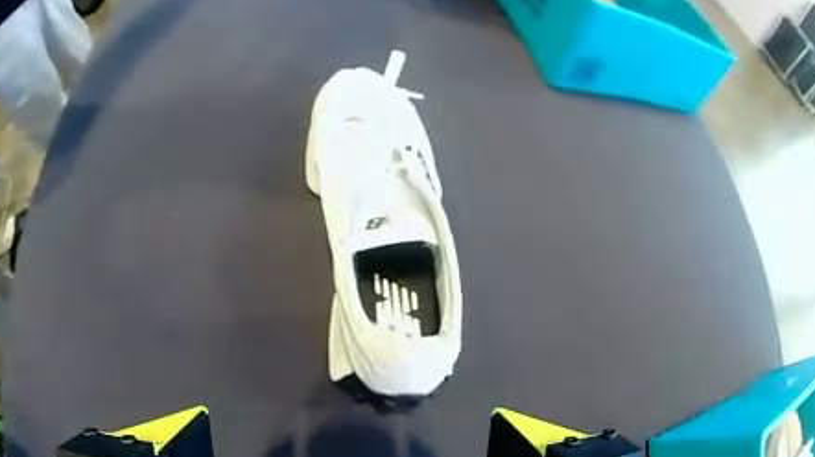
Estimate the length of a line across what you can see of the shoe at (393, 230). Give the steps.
Real size ≈ 7.5 cm
Opposite edges: (328, 238), (449, 224)
Size in the image = sqrt((449 - 328)^2 + (238 - 224)^2) = 122 px
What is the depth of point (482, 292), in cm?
31.2
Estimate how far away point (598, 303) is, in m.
0.307
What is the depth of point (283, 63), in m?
0.401
